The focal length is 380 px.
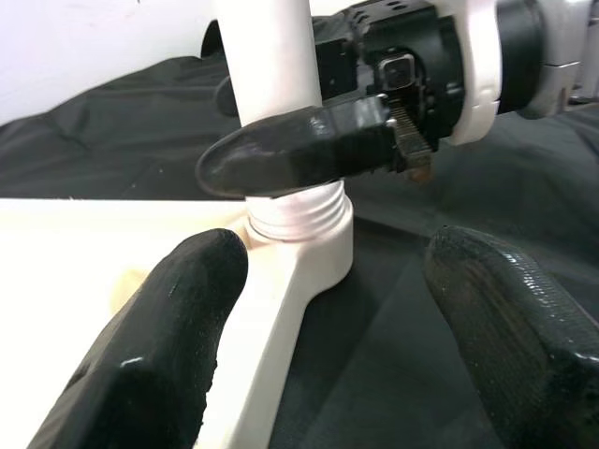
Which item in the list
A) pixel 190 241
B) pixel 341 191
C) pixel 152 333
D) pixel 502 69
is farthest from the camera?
pixel 341 191

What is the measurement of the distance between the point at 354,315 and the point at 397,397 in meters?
0.049

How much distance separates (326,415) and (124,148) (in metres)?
0.354

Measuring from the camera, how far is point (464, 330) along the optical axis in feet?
0.261

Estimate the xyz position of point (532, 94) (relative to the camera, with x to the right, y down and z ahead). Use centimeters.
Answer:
(8.7, -5.0, 14.5)

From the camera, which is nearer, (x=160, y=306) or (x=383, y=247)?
(x=160, y=306)

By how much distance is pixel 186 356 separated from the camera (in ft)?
0.209

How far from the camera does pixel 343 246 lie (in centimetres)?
20.7

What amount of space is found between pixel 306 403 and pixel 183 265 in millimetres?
124

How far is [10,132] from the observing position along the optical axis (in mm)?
478

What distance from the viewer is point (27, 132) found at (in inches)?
18.52

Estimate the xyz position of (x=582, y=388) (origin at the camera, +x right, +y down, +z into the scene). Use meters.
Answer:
(0.040, 0.024, 0.054)

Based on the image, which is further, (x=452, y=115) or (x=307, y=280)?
(x=307, y=280)

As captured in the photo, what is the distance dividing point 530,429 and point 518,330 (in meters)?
0.016

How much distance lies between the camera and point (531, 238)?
0.758ft

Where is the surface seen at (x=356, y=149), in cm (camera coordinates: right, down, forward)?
(1.7, -2.4, 12.4)

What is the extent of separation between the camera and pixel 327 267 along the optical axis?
0.206 metres

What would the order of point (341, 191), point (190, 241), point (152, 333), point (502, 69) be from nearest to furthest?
point (152, 333) < point (190, 241) < point (502, 69) < point (341, 191)

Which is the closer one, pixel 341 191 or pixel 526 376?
pixel 526 376

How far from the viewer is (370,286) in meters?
0.224

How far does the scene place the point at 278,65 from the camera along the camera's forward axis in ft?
0.465

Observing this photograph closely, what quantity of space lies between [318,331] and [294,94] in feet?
0.401

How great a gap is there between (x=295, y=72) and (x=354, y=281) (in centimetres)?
12.9
